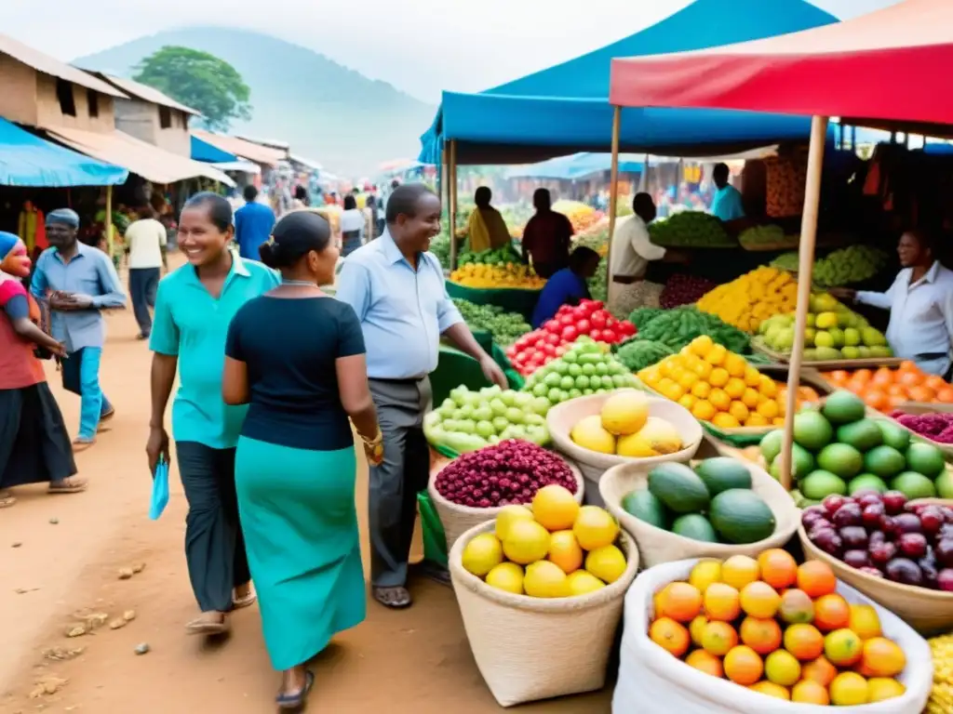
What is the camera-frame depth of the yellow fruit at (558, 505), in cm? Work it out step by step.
Edge pixels: (531, 508), (579, 508)
Actual size across the line of sight: about 17.9 cm
Size in the image = 579 - 531 = 48 px
Focal length: about 840 px
Distance from the camera = focal length * actual size / size in the image = 840 * 17.9 / 48 = 313.2 cm
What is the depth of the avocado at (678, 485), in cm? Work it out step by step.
Edge pixels: (648, 489), (708, 489)
Actual size across the line of sight: about 22.3 cm
Size in the image = 708 - 648 = 60 px
Distance from the camera = focal length * actual size / size in the image = 840 * 22.3 / 60 = 312.2 cm
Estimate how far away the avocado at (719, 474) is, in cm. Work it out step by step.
Edge pixels: (701, 479), (748, 469)
Actual size across the line of sight: about 18.5 cm
Size in the image = sqrt((748 - 701)^2 + (479 - 469)^2) = 48 px
Distance from the camera = focal length * actual size / size in the image = 840 * 18.5 / 48 = 323.8 cm
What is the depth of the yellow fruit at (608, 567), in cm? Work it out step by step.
Edge pixels: (584, 564), (626, 564)
Actual size across the line of sight: about 14.7 cm
Size in the image = 626 - 584 = 42 px
Distance from the camera = focal length * actual size / size in the image = 840 * 14.7 / 42 = 294.0 cm
